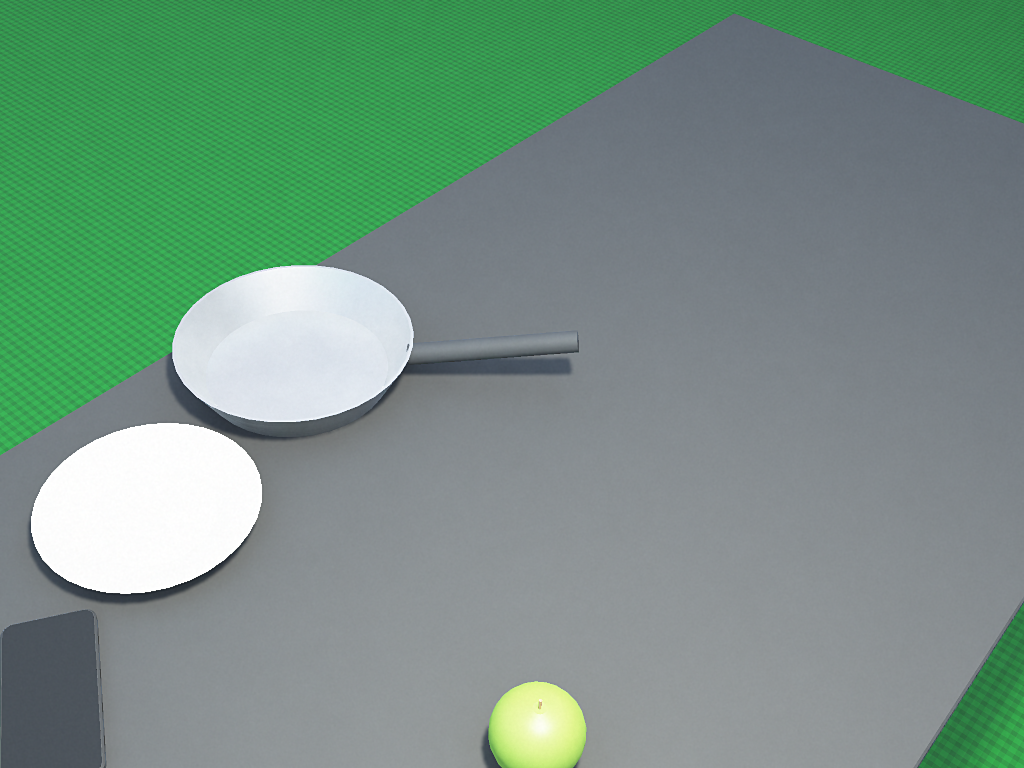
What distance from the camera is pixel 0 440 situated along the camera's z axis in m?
2.288

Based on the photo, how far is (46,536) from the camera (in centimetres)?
101.2

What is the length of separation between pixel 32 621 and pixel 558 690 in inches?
17.35

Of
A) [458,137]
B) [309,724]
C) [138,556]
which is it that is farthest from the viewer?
[458,137]

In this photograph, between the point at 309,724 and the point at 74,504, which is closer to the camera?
the point at 309,724

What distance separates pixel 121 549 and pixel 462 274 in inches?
19.76

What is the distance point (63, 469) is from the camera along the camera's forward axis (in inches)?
41.94

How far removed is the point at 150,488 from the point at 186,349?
165 millimetres

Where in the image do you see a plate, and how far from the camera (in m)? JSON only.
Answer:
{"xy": [146, 508], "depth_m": 1.059}

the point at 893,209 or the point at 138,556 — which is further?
the point at 893,209

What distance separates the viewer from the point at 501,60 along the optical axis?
349.2cm

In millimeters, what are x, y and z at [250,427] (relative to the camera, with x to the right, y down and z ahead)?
(-252, 42, 1122)

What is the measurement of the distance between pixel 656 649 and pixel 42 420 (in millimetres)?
1728

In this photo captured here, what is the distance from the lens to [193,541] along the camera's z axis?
3.393ft

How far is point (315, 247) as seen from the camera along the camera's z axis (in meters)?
2.783

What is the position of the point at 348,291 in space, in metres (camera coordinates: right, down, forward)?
(-0.177, -0.100, 1.260)

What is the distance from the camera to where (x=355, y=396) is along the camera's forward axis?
1176mm

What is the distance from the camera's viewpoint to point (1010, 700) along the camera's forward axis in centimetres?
195.2
